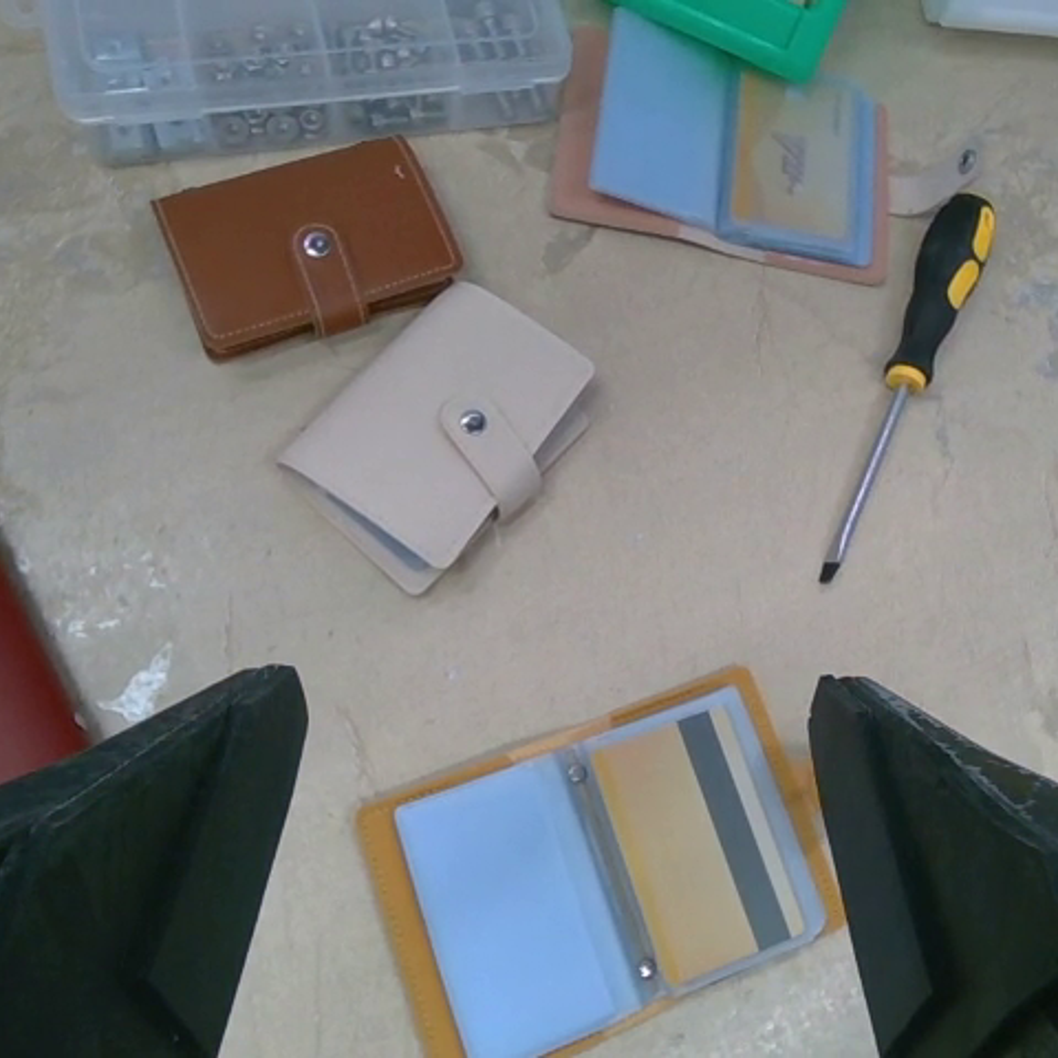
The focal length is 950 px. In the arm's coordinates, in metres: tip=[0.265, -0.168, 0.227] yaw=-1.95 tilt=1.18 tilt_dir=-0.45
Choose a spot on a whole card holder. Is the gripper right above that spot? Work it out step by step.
Whole card holder: pixel (600, 869)
Where the gripper would land: (485, 787)
Error right in the image ≈ 0.042 m
Error up in the image ≈ -0.028 m
Image right, in the arm's axes = (cos(yaw), sin(yaw)) = (cos(-1.95), sin(-1.95)) = (-0.370, -0.929)
Image up, in the arm's axes = (-sin(yaw), cos(yaw)) = (0.929, -0.370)
Move = error right * image right + error up * image up = 0.042 * (-0.370, -0.929) + (-0.028) * (0.929, -0.370) = (-0.042, -0.029) m
Target = tip + move = (0.265, -0.168) + (-0.042, -0.029) = (0.223, -0.197) m
Distance to move = sqrt((-0.042)^2 + (-0.029)^2) = 0.051 m
Lined up (within 0.02 m)? 0.051 >= 0.02, so no
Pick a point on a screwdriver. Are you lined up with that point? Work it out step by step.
Screwdriver: pixel (957, 243)
Where the gripper would land: (485, 787)
Error right in the image ≈ 0.200 m
Error up in the image ≈ 0.235 m
Image right, in the arm's axes = (cos(yaw), sin(yaw)) = (cos(-1.95), sin(-1.95)) = (-0.370, -0.929)
Image up, in the arm's axes = (-sin(yaw), cos(yaw)) = (0.929, -0.370)
Move = error right * image right + error up * image up = 0.200 * (-0.370, -0.929) + 0.235 * (0.929, -0.370) = (0.144, -0.273) m
Target = tip + move = (0.265, -0.168) + (0.144, -0.273) = (0.409, -0.441) m
Distance to move = sqrt(0.144^2 + (-0.273)^2) = 0.309 m
Lined up (within 0.02 m)? 0.309 >= 0.02, so no
